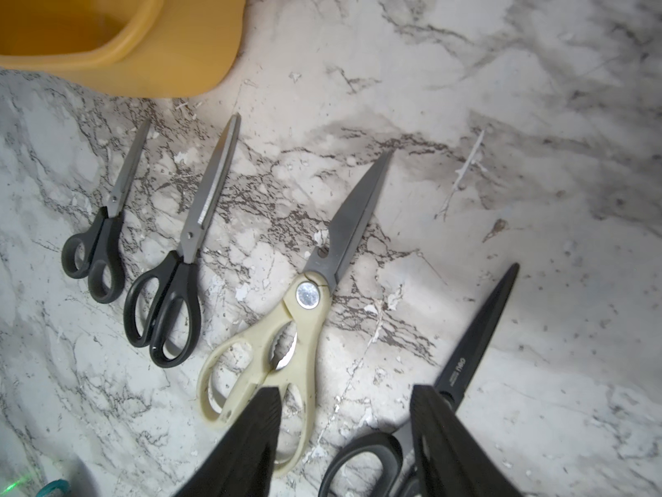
depth check: pixel (x=110, y=317) vs pixel (x=643, y=213), which is farther
Return JSON. Answer: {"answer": "pixel (x=110, y=317)"}
depth check: pixel (x=405, y=298) vs pixel (x=128, y=261), which is farther
Return JSON. Answer: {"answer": "pixel (x=128, y=261)"}
depth check: pixel (x=528, y=146) vs pixel (x=190, y=336), which is farther
Return JSON. Answer: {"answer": "pixel (x=190, y=336)"}
Need depth of pixel (x=389, y=246) from the camera. [cm] Return JSON. Answer: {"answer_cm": 15.1}
